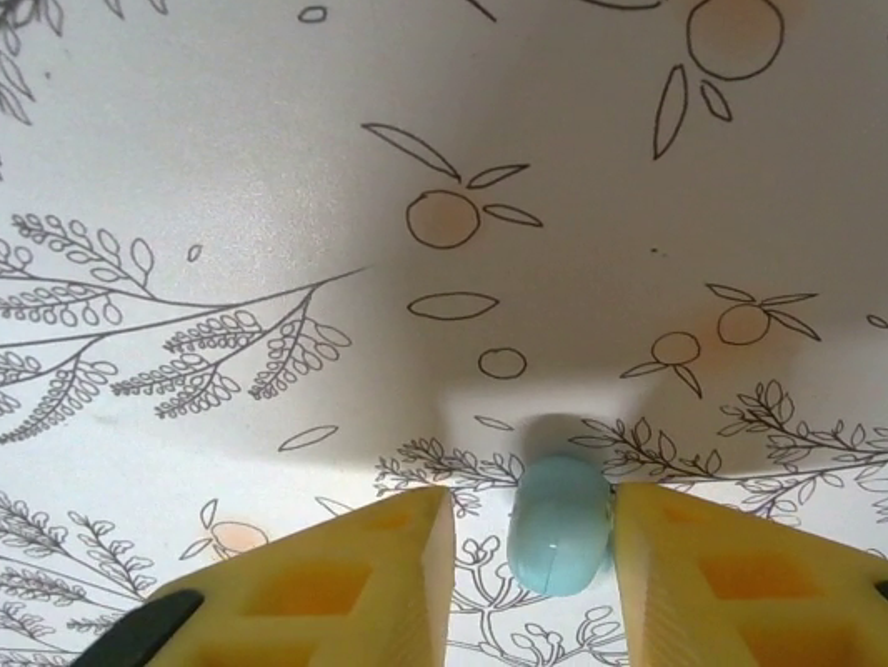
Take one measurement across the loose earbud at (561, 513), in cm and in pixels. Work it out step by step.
True size: about 2.0 cm
Opposite edges: (552, 595), (568, 458)
Size in the image = sqrt((568 - 552)^2 + (595 - 458)^2) = 138 px
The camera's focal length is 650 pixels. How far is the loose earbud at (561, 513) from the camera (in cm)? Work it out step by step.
Distance = focal length * true size / size in the image = 650 * 2.0 / 138 = 9.4 cm
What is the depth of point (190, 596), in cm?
6.3
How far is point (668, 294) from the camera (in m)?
0.081
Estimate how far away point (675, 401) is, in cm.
9.1
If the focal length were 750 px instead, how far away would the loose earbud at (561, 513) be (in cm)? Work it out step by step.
Distance = focal length * true size / size in the image = 750 * 2.0 / 138 = 10.9 cm
